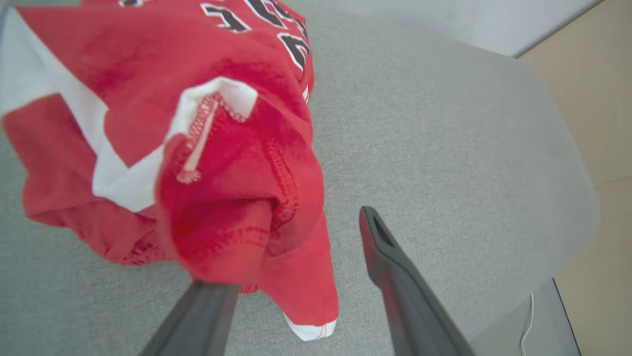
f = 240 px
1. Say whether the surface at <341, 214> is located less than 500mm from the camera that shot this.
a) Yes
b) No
a)
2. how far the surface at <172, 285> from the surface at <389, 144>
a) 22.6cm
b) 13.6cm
a)
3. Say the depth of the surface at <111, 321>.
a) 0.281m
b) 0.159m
b)
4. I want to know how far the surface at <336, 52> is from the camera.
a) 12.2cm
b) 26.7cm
b)
